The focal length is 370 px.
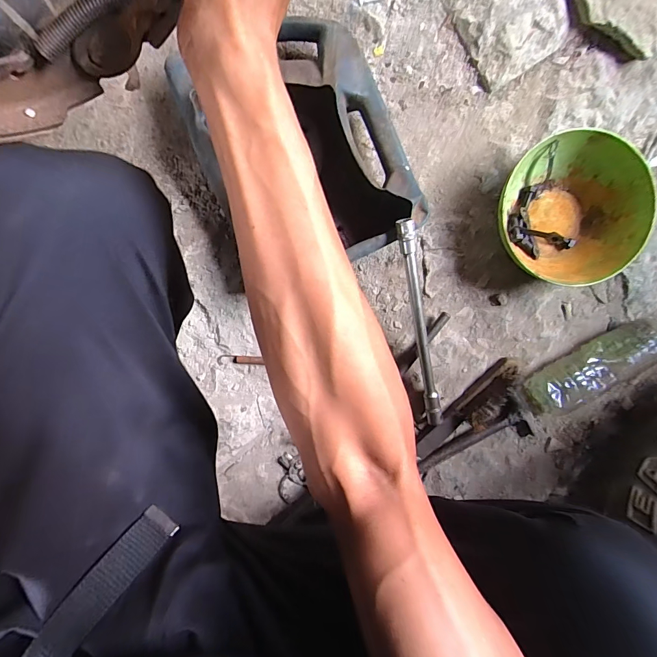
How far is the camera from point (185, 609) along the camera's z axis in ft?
0.86

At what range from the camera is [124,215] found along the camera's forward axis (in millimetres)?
239

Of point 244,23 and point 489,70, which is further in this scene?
point 489,70

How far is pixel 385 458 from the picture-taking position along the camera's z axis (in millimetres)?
217

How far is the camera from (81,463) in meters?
0.25

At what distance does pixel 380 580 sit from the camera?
0.18m

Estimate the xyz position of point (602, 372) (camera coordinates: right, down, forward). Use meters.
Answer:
(0.379, 0.061, 0.503)

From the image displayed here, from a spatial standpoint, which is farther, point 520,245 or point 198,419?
point 520,245

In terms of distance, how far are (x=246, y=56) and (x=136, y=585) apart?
0.35m

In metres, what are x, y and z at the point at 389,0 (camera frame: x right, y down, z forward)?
(0.081, -0.426, 0.487)

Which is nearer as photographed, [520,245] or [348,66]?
[348,66]

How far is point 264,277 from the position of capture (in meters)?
0.21

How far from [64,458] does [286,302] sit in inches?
7.03

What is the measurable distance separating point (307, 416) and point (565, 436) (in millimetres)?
516

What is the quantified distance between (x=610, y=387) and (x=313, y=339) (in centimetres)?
52.5

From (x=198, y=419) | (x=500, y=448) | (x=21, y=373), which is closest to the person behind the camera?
(x=21, y=373)

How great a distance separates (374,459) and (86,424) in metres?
0.19

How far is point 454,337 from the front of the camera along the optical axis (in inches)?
21.40

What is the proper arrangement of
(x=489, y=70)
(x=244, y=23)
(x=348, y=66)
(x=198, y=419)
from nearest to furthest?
(x=244, y=23) → (x=198, y=419) → (x=348, y=66) → (x=489, y=70)

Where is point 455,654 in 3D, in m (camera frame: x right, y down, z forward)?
(0.057, 0.146, 0.162)

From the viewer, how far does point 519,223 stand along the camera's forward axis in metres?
0.52

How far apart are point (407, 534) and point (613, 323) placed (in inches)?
20.82

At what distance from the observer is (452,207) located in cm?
53.2
